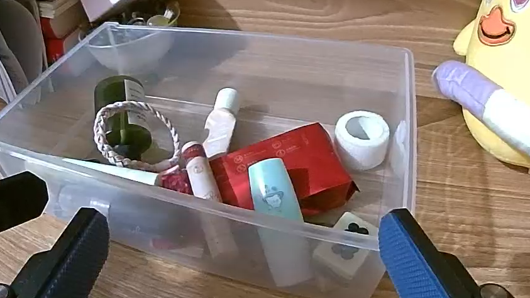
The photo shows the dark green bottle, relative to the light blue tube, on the left.
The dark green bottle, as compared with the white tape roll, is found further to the left in the image.
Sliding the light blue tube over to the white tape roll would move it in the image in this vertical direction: up.
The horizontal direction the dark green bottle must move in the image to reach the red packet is right.
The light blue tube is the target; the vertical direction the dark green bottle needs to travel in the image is down.
